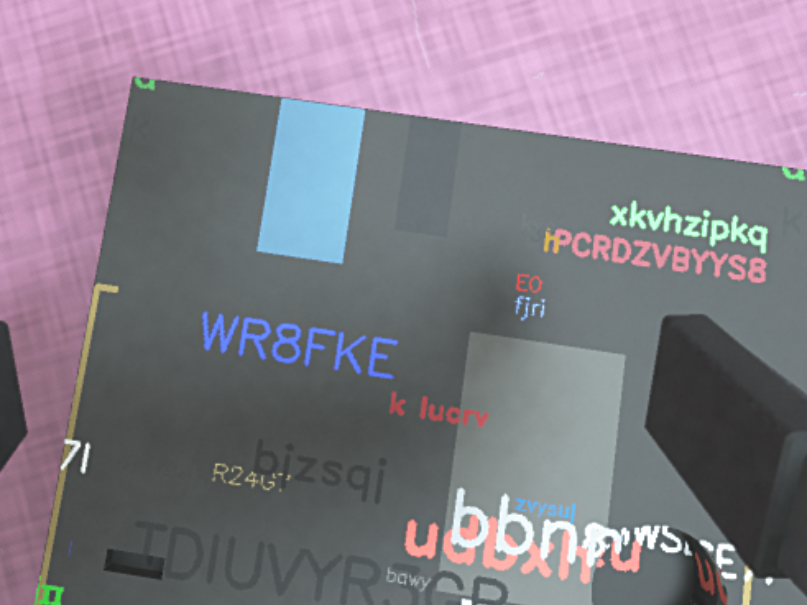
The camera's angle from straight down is 4 degrees.
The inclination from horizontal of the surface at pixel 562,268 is 0 degrees.
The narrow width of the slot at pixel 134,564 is 0.5 cm.
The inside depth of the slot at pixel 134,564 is 0.5 cm.
